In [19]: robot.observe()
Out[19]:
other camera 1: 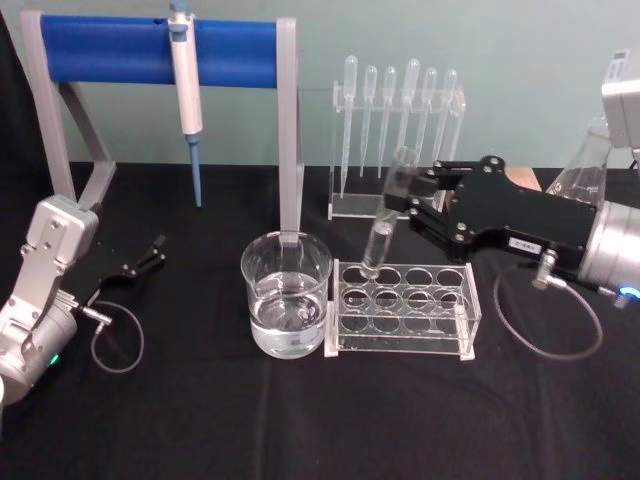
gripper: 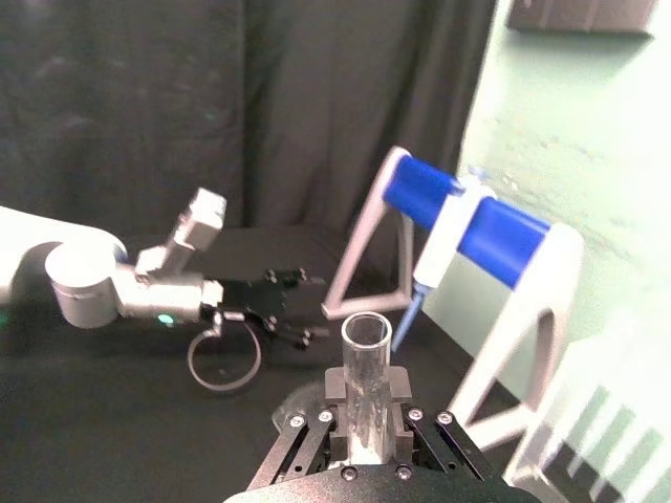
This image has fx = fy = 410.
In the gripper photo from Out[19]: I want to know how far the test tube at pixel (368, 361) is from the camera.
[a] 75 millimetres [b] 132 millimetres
[b]

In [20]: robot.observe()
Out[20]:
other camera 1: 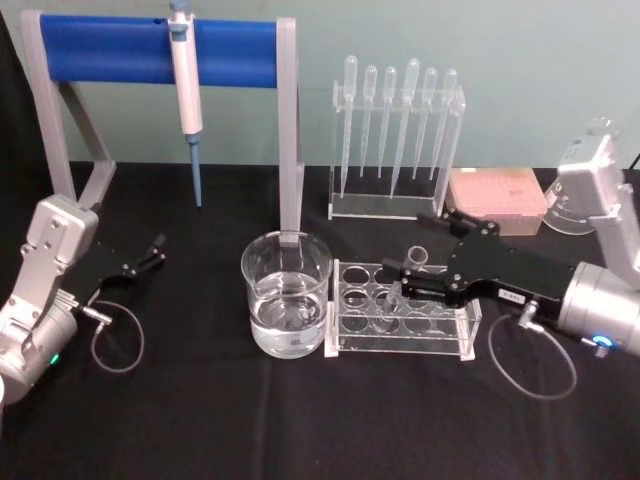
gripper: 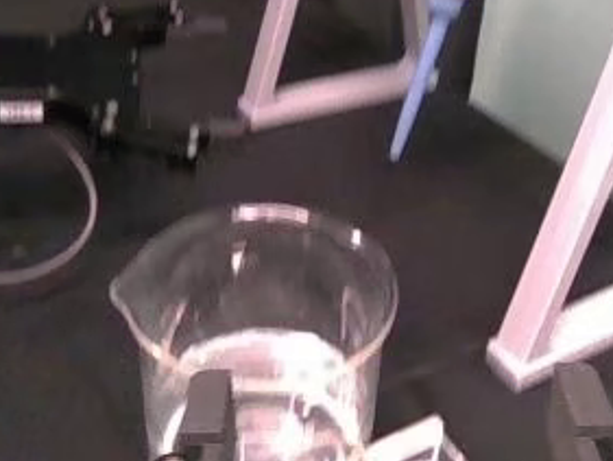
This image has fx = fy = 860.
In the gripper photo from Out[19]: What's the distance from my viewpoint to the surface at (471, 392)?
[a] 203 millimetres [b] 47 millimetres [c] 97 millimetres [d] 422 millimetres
[d]

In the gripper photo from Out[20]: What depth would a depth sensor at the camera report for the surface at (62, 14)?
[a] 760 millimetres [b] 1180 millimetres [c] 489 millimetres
[a]

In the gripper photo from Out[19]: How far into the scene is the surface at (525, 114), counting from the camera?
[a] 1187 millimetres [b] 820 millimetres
[b]

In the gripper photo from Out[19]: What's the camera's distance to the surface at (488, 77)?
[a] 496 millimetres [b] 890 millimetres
[b]

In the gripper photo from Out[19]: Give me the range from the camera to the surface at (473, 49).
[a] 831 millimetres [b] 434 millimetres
[a]

